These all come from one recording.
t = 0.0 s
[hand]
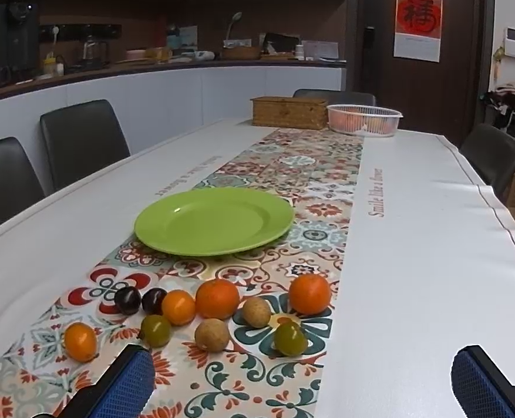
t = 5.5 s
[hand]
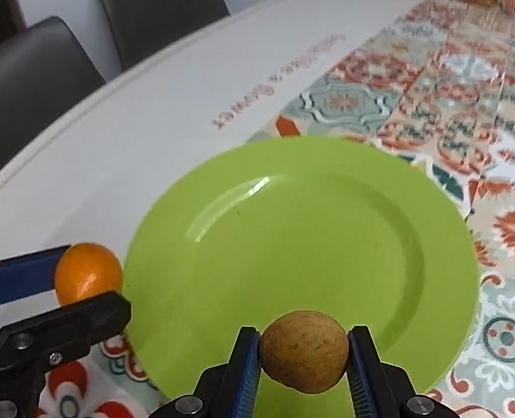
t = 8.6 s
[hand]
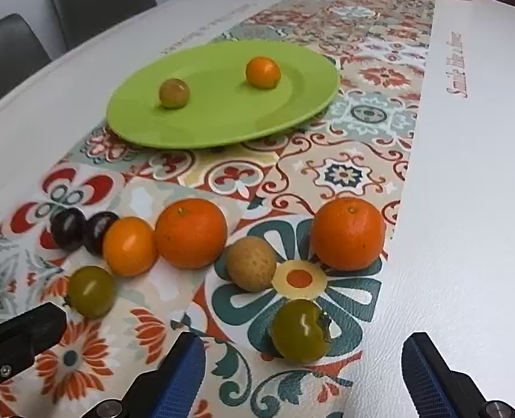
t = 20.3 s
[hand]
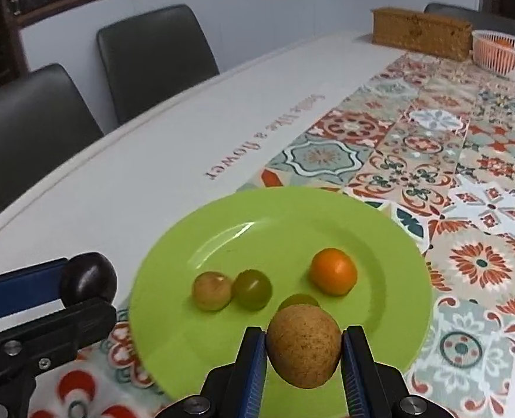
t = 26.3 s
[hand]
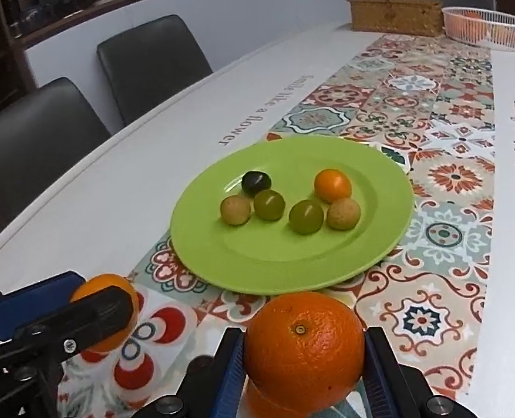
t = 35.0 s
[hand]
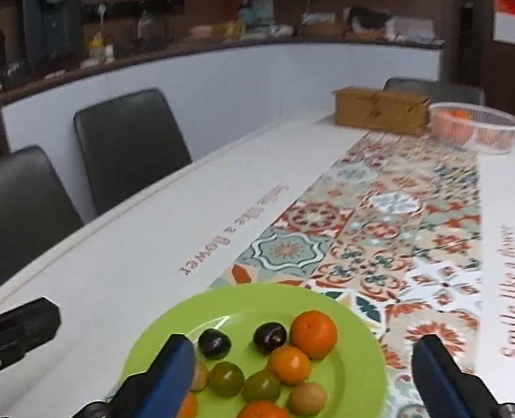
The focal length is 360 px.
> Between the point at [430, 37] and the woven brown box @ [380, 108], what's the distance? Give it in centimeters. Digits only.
122.0
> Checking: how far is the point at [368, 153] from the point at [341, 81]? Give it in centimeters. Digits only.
124.7
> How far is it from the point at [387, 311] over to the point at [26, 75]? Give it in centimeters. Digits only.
107.7
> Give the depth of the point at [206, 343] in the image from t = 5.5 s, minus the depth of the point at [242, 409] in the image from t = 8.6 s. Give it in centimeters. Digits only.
4.7
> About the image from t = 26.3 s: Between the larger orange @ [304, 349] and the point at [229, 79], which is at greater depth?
point at [229, 79]
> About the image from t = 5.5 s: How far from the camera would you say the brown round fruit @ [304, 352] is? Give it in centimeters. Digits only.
10.1
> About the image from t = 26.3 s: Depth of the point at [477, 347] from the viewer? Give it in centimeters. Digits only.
19.0
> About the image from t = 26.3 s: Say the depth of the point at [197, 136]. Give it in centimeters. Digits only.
52.2
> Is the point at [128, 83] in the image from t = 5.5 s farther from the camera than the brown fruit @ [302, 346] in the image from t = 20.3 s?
yes
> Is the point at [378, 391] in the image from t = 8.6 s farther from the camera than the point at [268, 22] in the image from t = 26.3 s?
no
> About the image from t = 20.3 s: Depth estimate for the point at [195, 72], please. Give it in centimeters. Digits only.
111.0
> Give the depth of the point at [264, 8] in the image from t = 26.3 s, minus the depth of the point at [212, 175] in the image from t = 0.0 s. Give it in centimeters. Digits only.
89.3
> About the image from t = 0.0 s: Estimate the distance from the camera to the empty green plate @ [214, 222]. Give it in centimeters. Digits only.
51.0
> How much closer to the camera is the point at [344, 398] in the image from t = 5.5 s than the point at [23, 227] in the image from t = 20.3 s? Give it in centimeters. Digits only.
23.5
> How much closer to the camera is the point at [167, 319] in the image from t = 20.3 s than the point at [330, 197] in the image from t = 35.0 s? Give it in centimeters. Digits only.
33.5
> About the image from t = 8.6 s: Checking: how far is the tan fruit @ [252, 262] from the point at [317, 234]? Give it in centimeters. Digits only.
3.7
